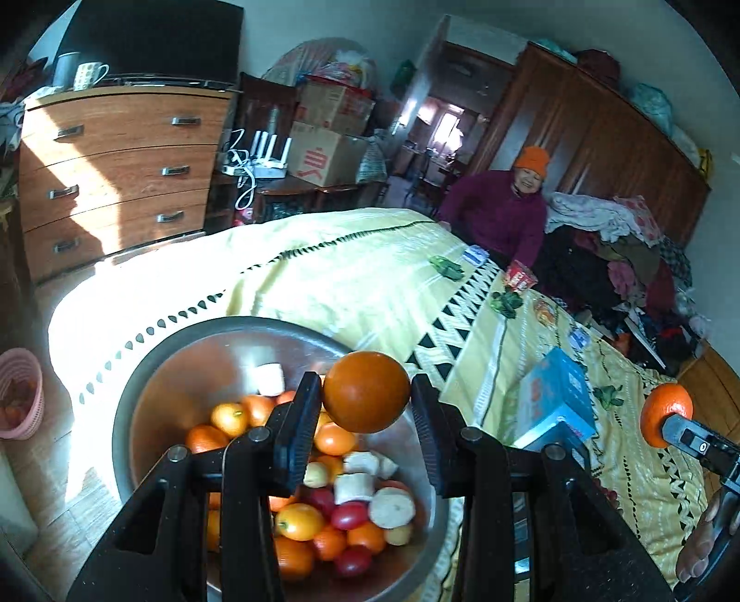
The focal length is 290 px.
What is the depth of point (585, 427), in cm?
27.4
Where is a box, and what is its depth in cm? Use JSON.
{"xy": [324, 157], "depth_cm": 136.5}
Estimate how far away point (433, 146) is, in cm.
434.3
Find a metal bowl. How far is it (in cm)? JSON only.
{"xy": [199, 368], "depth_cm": 22.0}
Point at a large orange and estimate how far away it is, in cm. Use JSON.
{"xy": [366, 387], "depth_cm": 10.2}
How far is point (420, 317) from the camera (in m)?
0.572
